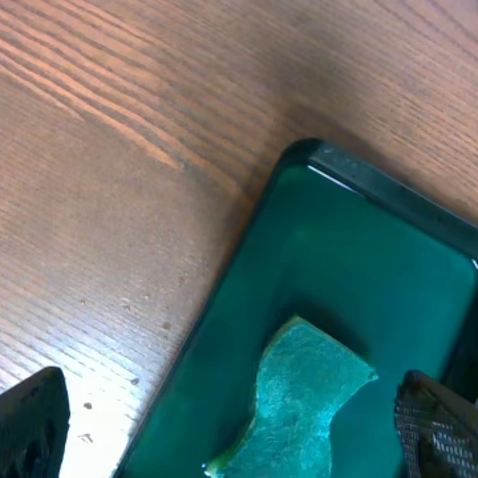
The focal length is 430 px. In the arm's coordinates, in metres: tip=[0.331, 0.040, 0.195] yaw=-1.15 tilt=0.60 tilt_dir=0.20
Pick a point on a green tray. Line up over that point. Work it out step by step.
Green tray: pixel (357, 258)
Spot straight below the gripper: (186, 326)
Offset right in the image ≈ 0.121 m
Offset up in the image ≈ 0.049 m
Image right, in the arm's axes = (cos(yaw), sin(yaw)) = (cos(-1.15), sin(-1.15)) = (0.408, -0.913)
Image up, in the arm's axes = (-sin(yaw), cos(yaw)) = (0.913, 0.408)
Move = offset right * image right + offset up * image up = 0.121 * (0.408, -0.913) + 0.049 * (0.913, 0.408) = (0.094, -0.090) m
Target = tip + move = (0.331, 0.040) + (0.094, -0.090) = (0.425, -0.050) m
Distance to move = sqrt(0.094^2 + (-0.090)^2) = 0.130 m
Lined up to begin with (within 0.02 m)? 0.130 >= 0.02, so no
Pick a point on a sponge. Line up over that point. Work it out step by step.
Sponge: pixel (314, 373)
Spot straight below the gripper: (186, 326)
Offset right in the image ≈ 0.081 m
Offset up in the image ≈ -0.027 m
Image right, in the arm's axes = (cos(yaw), sin(yaw)) = (cos(-1.15), sin(-1.15)) = (0.408, -0.913)
Image up, in the arm's axes = (-sin(yaw), cos(yaw)) = (0.913, 0.408)
Move = offset right * image right + offset up * image up = 0.081 * (0.408, -0.913) + (-0.027) * (0.913, 0.408) = (0.008, -0.085) m
Target = tip + move = (0.331, 0.040) + (0.008, -0.085) = (0.339, -0.045) m
Distance to move = sqrt(0.008^2 + (-0.085)^2) = 0.085 m
Lined up to begin with (within 0.02 m)? 0.085 >= 0.02, so no
